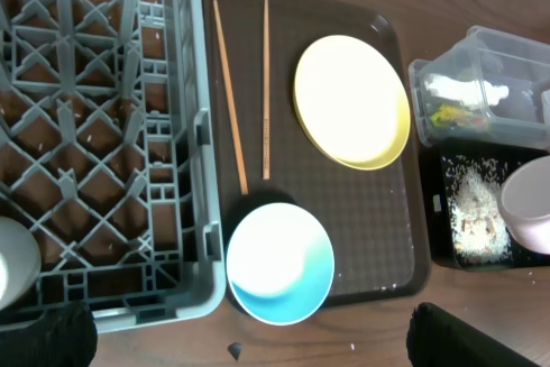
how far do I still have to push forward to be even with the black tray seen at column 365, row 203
0.352 meters along the approach axis.
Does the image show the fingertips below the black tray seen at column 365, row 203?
Yes.
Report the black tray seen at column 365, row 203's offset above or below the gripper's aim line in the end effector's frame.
Move 0.148 meters down.
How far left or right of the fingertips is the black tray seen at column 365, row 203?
From here, 0.154 meters to the right.
